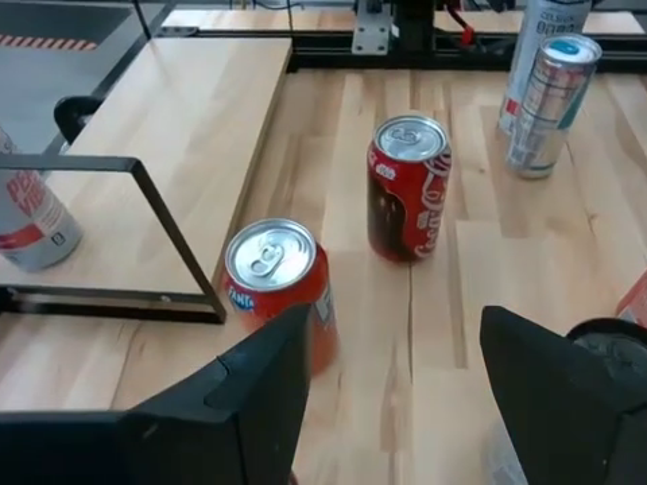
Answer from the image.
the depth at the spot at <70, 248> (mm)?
377 mm

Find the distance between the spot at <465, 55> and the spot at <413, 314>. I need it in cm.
40.2 cm

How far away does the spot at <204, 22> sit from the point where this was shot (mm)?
734 mm

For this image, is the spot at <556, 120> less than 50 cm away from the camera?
Yes

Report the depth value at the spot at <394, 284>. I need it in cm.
38.6 cm

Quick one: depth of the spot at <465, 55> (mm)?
583 mm

